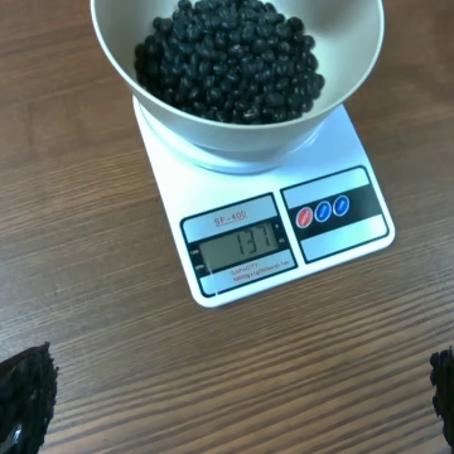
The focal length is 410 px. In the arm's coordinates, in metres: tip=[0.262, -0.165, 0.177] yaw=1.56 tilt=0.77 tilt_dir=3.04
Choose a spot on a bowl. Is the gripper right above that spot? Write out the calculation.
Bowl: pixel (344, 24)
Going straight down, the gripper lands at: (227, 363)
Gap right in the image: about 0.072 m
Gap up in the image: about 0.218 m
Image right, in the arm's axes = (cos(yaw), sin(yaw)) = (cos(1.56), sin(1.56)) = (0.011, 1.000)
Image up, in the arm's axes = (-sin(yaw), cos(yaw)) = (-1.000, 0.011)
Move = gap right * image right + gap up * image up = 0.072 * (0.011, 1.000) + 0.218 * (-1.000, 0.011) = (-0.217, 0.074) m
Goal = tip + move = (0.262, -0.165) + (-0.217, 0.074) = (0.045, -0.091) m
Distance to move = sqrt((-0.217)^2 + 0.074^2) = 0.229 m
Lined up (within 0.02 m)? 0.229 >= 0.02, so no
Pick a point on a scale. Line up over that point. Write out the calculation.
Scale: pixel (274, 218)
Going straight down, the gripper lands at: (227, 363)
Gap right in the image: about 0.029 m
Gap up in the image: about 0.095 m
Image right, in the arm's axes = (cos(yaw), sin(yaw)) = (cos(1.56), sin(1.56)) = (0.011, 1.000)
Image up, in the arm's axes = (-sin(yaw), cos(yaw)) = (-1.000, 0.011)
Move = gap right * image right + gap up * image up = 0.029 * (0.011, 1.000) + 0.095 * (-1.000, 0.011) = (-0.095, 0.030) m
Goal = tip + move = (0.262, -0.165) + (-0.095, 0.030) = (0.167, -0.135) m
Distance to move = sqrt((-0.095)^2 + 0.030^2) = 0.100 m
Lined up before moving (within 0.02 m)? 0.100 >= 0.02, so no
